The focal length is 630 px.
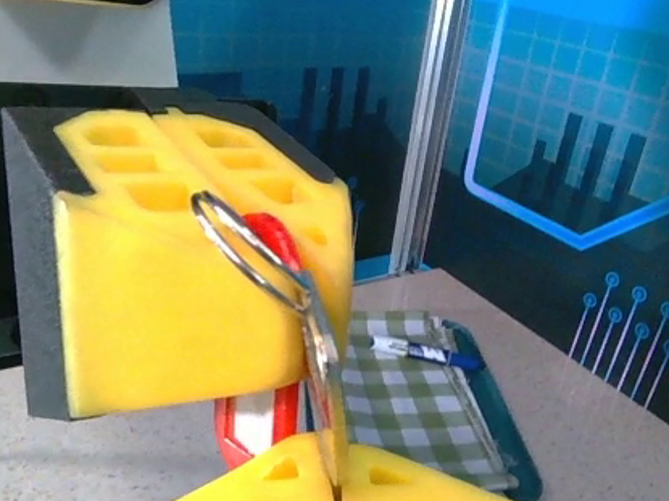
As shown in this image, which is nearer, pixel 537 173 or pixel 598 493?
pixel 598 493

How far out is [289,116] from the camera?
0.834m

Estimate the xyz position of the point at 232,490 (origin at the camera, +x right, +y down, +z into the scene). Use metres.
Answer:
(-0.012, 0.029, 0.076)

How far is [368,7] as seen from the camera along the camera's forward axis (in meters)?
0.829

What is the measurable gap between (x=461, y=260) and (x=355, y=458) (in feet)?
2.957

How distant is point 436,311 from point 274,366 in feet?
2.671

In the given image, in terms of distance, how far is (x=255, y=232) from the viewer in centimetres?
9.0

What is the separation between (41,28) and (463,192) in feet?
2.789

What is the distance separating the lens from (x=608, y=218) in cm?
74.7

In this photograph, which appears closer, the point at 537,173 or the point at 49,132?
the point at 49,132

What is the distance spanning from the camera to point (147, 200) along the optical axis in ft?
0.318

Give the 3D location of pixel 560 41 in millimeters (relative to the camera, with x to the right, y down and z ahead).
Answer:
(277, -257, 767)

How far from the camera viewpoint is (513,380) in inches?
29.87

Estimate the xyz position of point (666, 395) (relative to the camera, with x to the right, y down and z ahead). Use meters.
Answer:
(0.376, 0.164, 0.713)

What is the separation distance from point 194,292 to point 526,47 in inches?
32.08

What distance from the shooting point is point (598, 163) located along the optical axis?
2.460 ft

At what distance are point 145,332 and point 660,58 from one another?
0.725 m

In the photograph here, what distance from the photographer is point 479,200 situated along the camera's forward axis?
919 millimetres

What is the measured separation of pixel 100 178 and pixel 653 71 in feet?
2.355

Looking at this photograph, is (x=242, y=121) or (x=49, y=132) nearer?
(x=49, y=132)

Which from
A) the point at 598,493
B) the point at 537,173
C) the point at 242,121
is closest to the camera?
the point at 242,121

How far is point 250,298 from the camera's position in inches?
3.38

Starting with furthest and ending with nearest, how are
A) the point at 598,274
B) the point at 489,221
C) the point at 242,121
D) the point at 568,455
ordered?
the point at 489,221 > the point at 598,274 > the point at 568,455 > the point at 242,121
